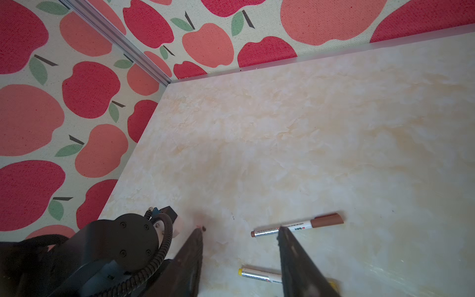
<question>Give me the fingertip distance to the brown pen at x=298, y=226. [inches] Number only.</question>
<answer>7.8</answer>
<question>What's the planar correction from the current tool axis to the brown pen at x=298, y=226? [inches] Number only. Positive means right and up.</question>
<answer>3.6, -5.3</answer>
